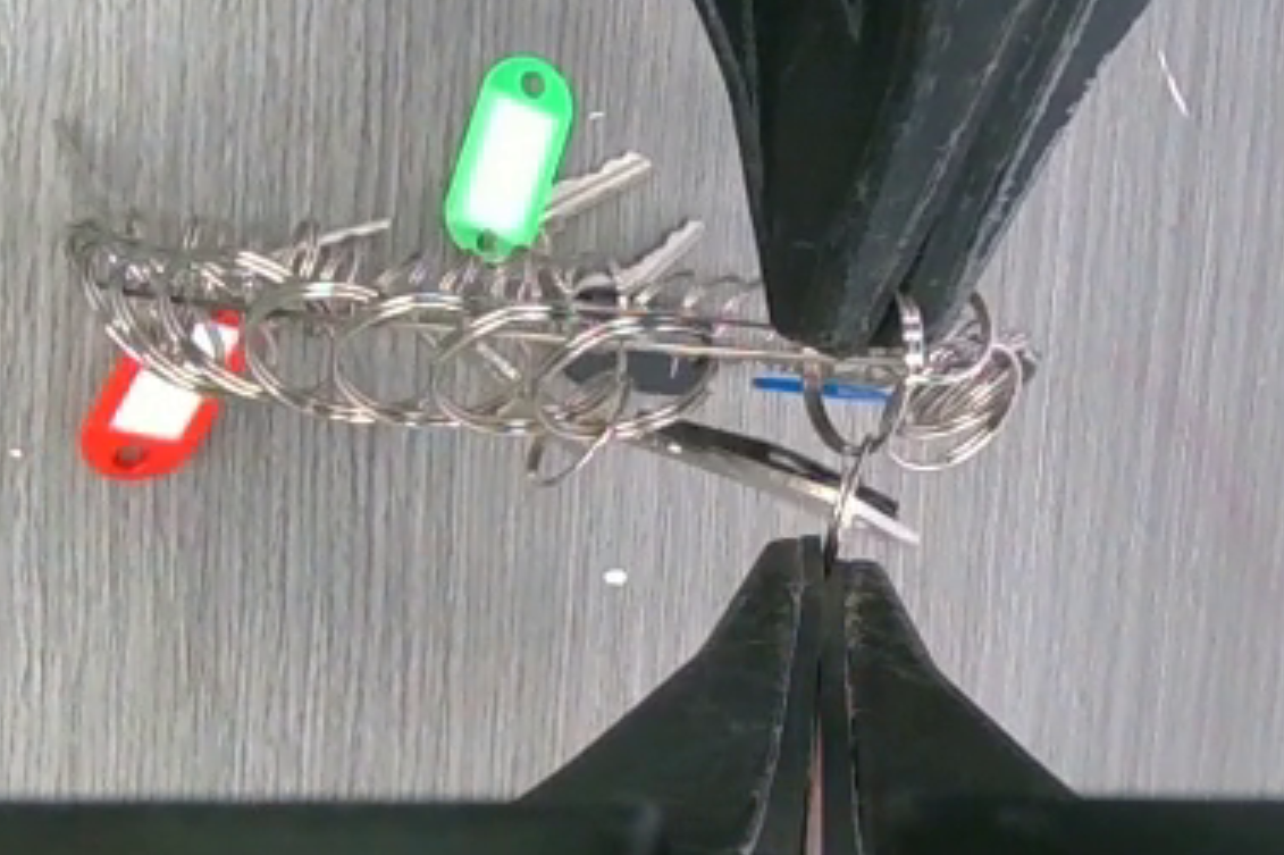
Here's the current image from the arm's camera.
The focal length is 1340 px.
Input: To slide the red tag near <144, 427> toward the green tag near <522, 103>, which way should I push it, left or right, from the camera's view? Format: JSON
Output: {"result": "right"}
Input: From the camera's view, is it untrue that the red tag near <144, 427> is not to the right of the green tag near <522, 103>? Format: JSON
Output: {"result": "no"}
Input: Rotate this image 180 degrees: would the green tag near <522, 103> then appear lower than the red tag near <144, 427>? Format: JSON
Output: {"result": "yes"}
